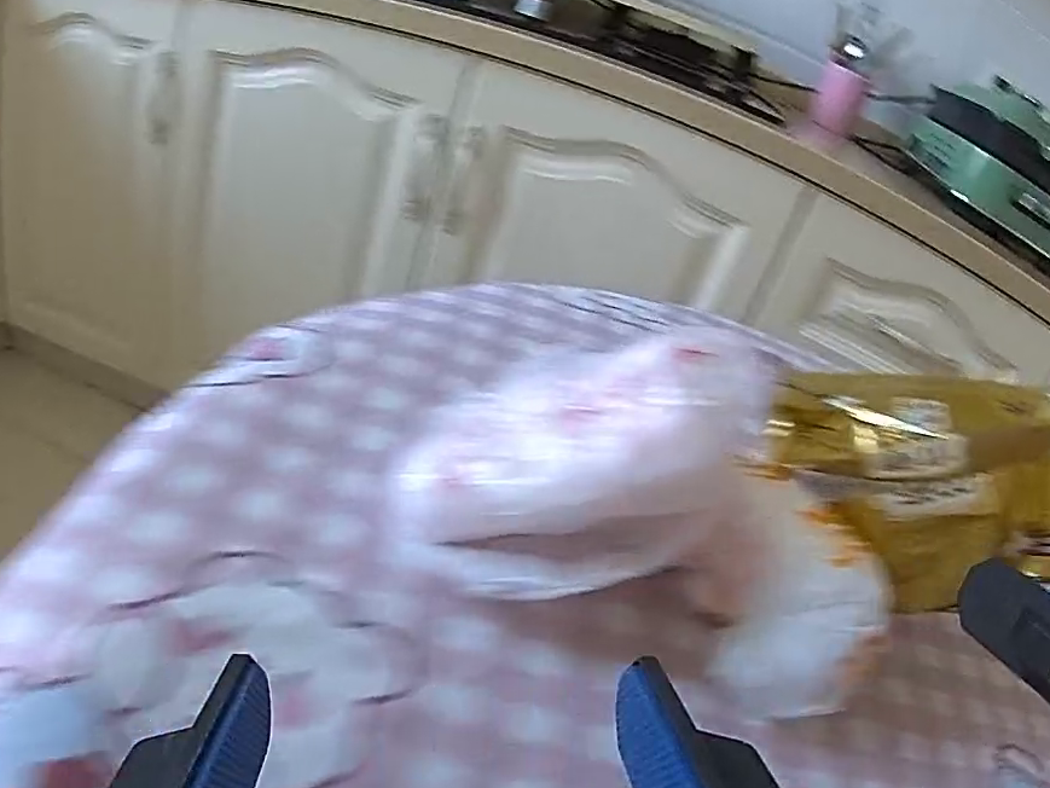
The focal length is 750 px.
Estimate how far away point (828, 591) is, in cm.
20.6
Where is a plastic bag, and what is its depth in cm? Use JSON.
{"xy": [585, 474], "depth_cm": 20.1}
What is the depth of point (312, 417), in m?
0.271
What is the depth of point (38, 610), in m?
0.184
